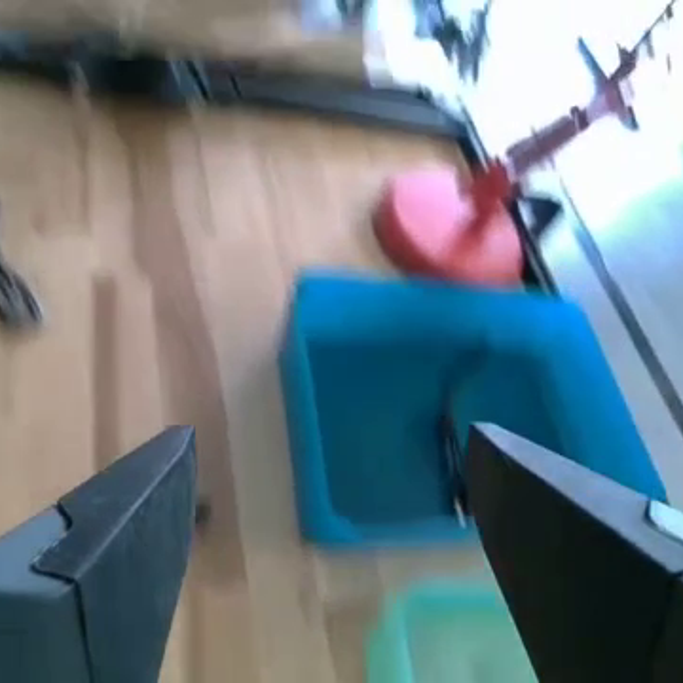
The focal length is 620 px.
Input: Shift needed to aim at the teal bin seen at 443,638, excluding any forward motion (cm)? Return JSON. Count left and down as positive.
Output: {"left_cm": -9.0, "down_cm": 25.8}
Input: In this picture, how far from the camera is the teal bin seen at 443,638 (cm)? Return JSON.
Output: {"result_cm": 39.1}
